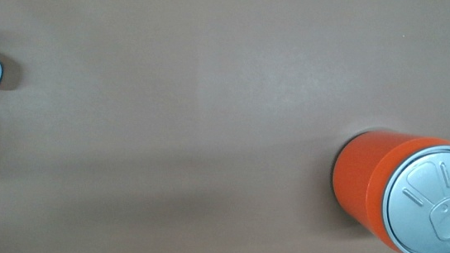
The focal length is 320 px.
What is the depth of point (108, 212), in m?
0.616
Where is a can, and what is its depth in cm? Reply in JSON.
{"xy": [423, 193], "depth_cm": 42.9}
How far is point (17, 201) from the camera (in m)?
0.605
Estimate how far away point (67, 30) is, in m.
0.577
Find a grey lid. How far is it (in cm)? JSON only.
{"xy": [442, 194], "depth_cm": 43.0}
